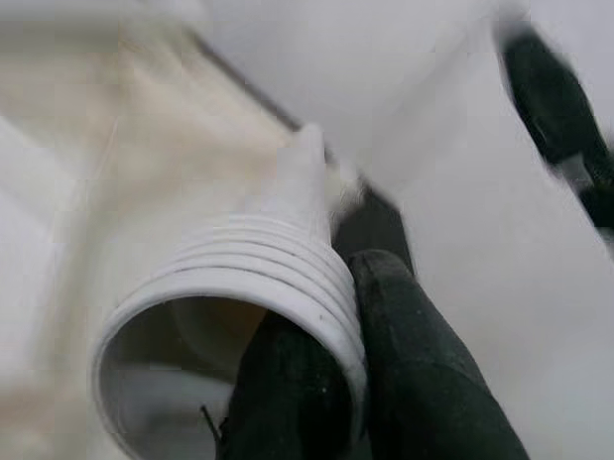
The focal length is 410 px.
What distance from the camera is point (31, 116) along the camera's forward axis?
22.1 cm

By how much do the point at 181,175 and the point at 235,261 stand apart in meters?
0.226

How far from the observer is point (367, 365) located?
0.207 feet

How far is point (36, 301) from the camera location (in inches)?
6.31

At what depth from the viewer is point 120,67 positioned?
31.0 cm

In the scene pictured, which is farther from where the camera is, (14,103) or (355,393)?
(14,103)

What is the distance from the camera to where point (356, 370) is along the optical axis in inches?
2.40

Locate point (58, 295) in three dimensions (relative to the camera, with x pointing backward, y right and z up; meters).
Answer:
(-0.166, -0.101, -0.027)

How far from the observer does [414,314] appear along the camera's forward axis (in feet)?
0.206

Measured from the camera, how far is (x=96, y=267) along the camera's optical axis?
0.604 ft

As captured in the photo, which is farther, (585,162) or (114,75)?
(114,75)

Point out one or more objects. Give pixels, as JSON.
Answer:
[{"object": "threaded socket", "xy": [239, 306]}]

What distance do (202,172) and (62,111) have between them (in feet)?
0.299

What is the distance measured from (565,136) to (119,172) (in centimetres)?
22.6

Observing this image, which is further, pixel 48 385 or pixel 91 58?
pixel 91 58

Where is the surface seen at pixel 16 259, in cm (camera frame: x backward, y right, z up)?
(-16.9, -12.0, -1.2)

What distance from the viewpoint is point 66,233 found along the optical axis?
18.9cm

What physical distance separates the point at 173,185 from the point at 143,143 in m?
0.041
